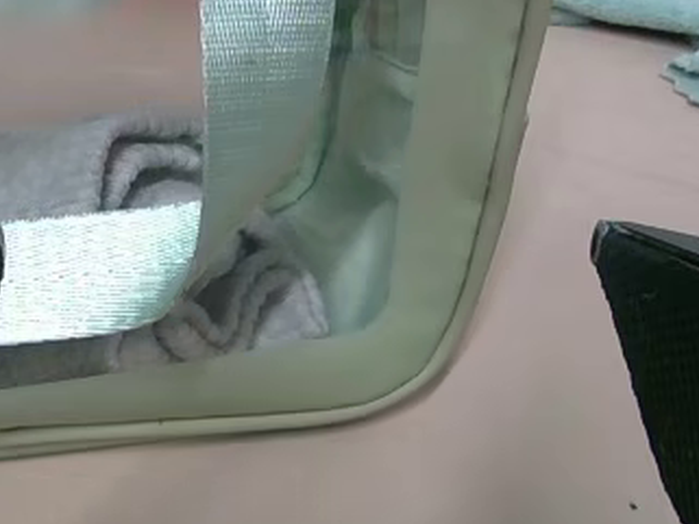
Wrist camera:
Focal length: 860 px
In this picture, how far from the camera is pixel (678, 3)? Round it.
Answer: 38 cm.
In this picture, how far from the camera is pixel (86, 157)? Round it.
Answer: 18 cm.
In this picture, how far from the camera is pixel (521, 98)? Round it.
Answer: 18 cm.
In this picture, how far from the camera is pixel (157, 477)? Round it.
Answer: 18 cm.
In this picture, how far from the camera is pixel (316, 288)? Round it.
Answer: 21 cm.
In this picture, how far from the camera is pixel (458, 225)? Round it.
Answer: 20 cm.
